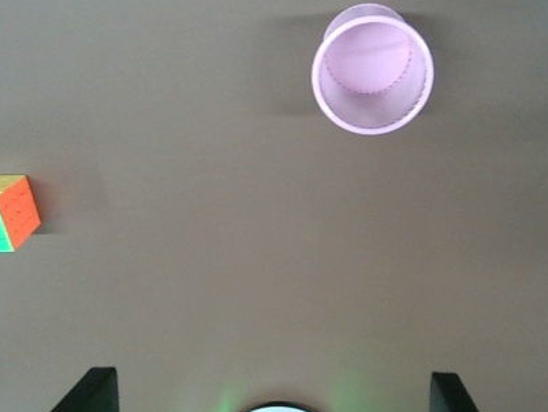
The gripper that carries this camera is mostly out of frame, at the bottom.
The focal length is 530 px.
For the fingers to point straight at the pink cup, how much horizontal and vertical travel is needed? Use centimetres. 7 right / 16 up
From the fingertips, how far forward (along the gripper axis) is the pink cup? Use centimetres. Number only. 33
